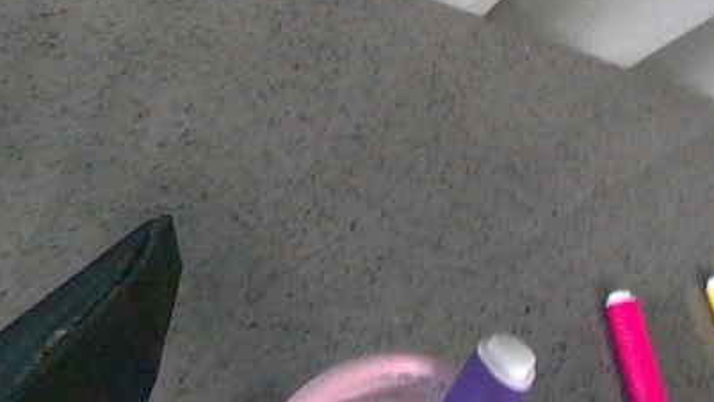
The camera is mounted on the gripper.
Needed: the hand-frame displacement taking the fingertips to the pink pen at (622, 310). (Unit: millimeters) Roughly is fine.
Right by 106 mm, then down by 201 mm, then forward by 178 mm.
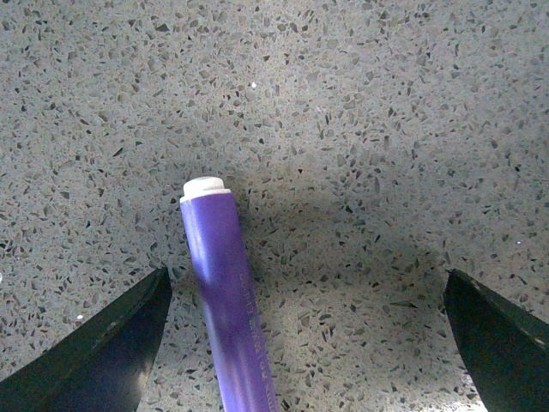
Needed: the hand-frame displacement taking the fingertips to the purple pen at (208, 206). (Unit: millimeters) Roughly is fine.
Left by 27 mm, then up by 24 mm, then forward by 4 mm.
